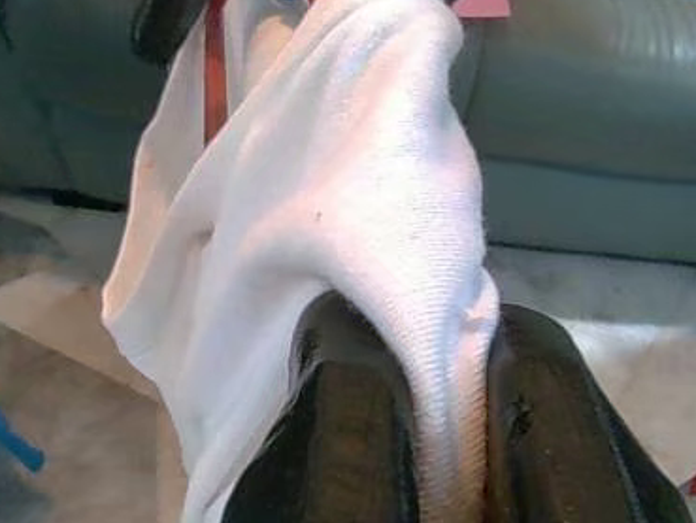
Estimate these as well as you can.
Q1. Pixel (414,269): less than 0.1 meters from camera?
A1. Yes

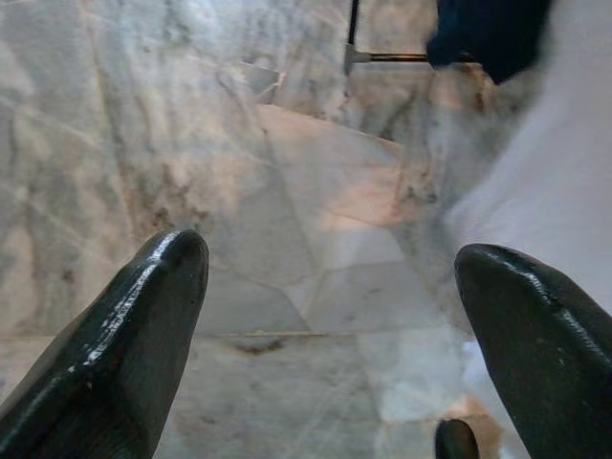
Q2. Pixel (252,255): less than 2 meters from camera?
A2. Yes

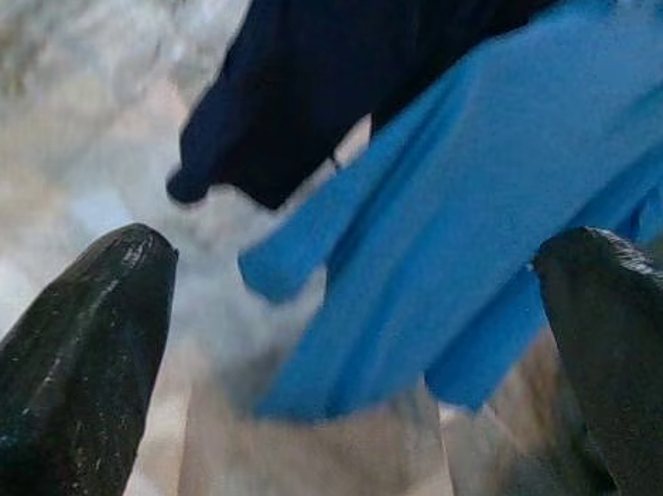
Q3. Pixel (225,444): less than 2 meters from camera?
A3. Yes

